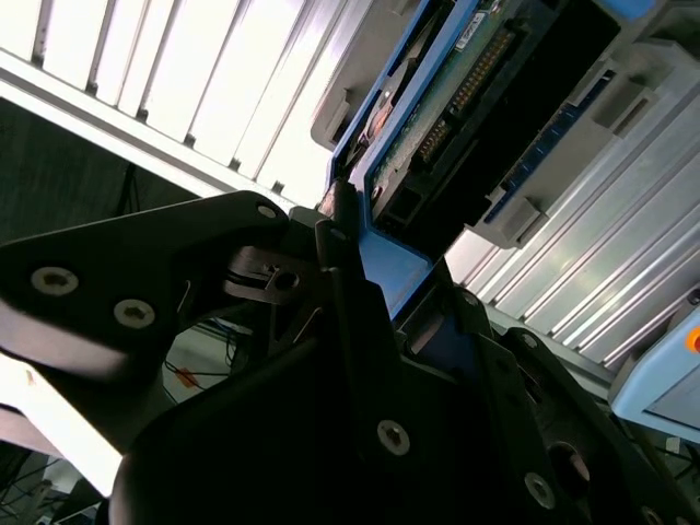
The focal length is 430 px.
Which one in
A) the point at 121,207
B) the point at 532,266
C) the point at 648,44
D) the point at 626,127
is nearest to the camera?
the point at 648,44

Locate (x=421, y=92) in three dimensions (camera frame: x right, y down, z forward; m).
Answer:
(0.024, -0.055, 0.141)

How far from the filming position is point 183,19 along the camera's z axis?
303 mm

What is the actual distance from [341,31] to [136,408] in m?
0.30

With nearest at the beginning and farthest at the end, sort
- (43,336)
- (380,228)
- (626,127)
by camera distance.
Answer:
1. (43,336)
2. (380,228)
3. (626,127)

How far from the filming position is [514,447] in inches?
2.91

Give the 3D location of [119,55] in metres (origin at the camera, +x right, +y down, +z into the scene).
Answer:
(-0.169, -0.151, 0.316)

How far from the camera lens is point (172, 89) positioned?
0.33 m

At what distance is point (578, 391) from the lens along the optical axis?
107 mm

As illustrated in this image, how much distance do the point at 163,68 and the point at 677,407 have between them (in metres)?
0.59

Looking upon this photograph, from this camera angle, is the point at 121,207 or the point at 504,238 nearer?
the point at 504,238

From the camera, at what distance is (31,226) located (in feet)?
4.28

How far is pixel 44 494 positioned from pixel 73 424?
2454 millimetres

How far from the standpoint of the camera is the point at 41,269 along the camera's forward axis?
0.224 feet

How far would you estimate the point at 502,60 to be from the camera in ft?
0.36

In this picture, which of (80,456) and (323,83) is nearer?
(80,456)

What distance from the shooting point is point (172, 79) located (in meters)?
0.33

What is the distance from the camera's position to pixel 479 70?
113 millimetres

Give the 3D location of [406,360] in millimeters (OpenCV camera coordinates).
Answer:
(12, 21, 91)

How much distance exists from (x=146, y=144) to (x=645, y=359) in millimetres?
500

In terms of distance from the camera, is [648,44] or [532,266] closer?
[648,44]

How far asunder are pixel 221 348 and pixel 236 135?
1.10 m

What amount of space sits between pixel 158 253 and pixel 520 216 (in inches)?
13.03
